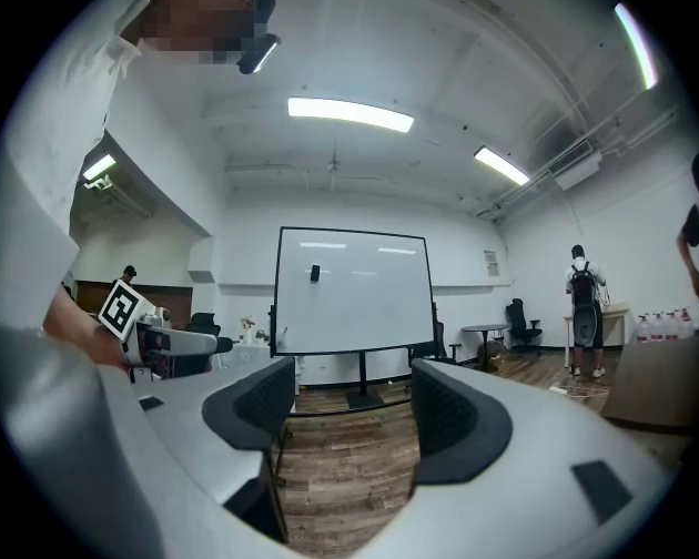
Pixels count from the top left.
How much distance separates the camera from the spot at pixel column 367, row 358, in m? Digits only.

2.44

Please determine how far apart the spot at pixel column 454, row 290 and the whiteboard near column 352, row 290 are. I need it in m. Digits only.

2.57

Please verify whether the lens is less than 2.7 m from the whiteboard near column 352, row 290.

yes

